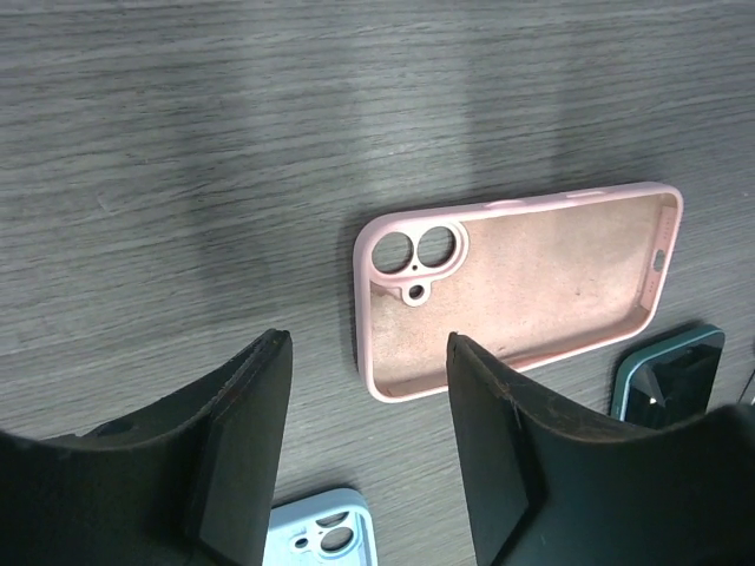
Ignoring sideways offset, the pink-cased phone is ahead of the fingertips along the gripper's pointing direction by 5.2 cm.
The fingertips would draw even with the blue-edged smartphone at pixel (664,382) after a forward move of 3.7 cm.
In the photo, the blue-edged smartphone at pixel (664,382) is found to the right of the gripper.
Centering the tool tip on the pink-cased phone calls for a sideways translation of 8.0 cm right.
